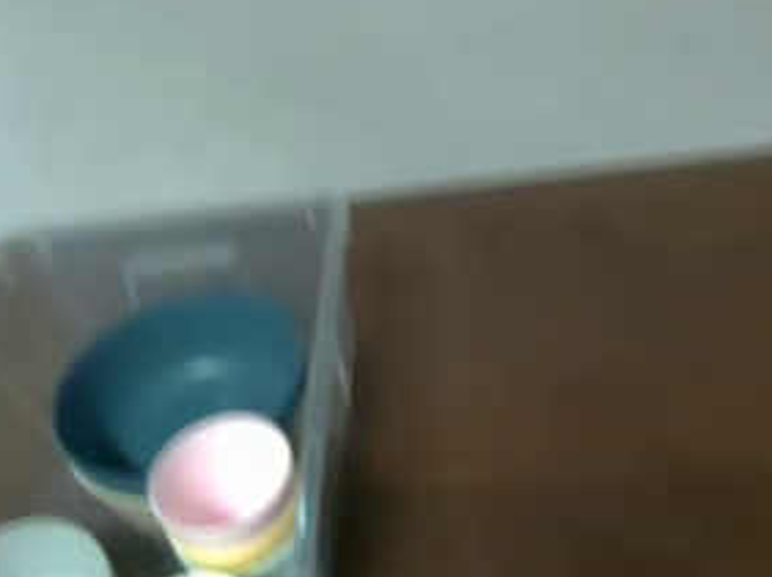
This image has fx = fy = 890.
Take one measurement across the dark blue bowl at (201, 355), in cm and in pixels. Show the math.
Real span ≈ 16.7 cm
Edges: (62, 440), (296, 330)
Apparent span = √((296 - 62)² + (440 - 330)²) = 259 px
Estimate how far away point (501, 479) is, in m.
0.590
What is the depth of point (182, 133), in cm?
86.4
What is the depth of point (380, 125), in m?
0.844
